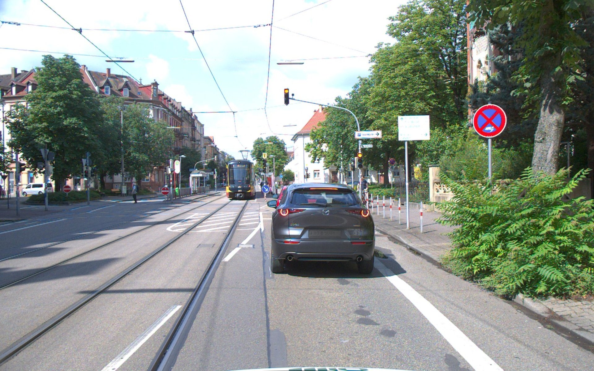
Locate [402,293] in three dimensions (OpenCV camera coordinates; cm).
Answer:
(146, 154, 722)

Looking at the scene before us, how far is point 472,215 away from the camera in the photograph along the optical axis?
341 inches

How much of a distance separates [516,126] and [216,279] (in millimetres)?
8446

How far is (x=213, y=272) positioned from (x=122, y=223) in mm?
13149

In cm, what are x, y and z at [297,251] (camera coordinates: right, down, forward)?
(-7, 106, 803)

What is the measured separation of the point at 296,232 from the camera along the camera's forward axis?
26.5ft

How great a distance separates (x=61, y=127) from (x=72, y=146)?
2.05m

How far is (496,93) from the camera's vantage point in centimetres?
1279

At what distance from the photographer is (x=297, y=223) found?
8.07 m

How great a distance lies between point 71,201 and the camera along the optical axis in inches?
1717

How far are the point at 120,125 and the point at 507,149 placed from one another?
4984 cm

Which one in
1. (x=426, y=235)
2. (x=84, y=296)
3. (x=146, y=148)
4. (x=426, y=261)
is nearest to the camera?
(x=84, y=296)

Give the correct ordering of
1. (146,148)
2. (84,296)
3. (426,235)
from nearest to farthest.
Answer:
1. (84,296)
2. (426,235)
3. (146,148)

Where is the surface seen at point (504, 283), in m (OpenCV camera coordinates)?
(2.99, 1.42, 7.39)

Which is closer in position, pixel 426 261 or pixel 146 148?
pixel 426 261

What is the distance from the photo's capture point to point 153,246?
40.7 ft

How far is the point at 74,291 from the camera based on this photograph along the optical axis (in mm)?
7218

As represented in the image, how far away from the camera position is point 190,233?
15393 mm

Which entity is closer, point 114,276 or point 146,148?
point 114,276

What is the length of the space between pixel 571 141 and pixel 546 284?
36.4 feet

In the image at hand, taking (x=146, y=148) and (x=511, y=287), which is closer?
(x=511, y=287)

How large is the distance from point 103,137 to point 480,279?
52.4 m

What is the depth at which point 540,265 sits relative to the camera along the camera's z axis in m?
6.87
